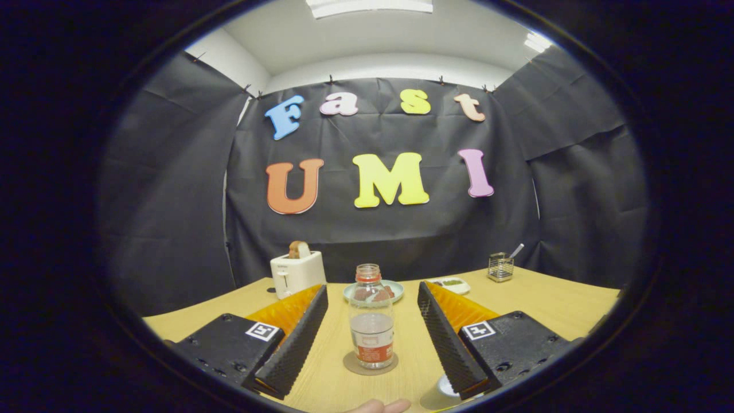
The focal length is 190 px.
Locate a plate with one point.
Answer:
(351, 293)

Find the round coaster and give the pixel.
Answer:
[371, 371]

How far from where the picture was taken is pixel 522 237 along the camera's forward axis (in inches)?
30.75

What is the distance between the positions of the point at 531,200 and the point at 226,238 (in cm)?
172.1

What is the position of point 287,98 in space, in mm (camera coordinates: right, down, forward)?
(-564, -869, 917)

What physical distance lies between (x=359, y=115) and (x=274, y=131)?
500mm

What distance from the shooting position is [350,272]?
752 mm

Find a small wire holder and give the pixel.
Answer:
(501,267)

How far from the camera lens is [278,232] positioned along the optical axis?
0.79 m

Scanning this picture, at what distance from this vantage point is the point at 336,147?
86.5 centimetres

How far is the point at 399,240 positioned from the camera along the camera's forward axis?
2.544 ft

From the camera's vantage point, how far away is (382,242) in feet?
2.54

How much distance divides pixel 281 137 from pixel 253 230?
23.24 inches

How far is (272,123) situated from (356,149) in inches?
23.33

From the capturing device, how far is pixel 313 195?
81.9cm

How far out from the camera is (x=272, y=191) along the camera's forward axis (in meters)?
0.82

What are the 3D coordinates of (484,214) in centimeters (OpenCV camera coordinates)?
(54.6, 0.2, 80.6)

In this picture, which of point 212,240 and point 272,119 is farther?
point 272,119

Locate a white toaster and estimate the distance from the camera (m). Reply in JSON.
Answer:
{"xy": [296, 273], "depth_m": 0.483}

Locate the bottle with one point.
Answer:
(371,322)

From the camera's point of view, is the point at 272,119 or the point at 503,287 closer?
the point at 503,287

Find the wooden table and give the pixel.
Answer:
(550, 304)
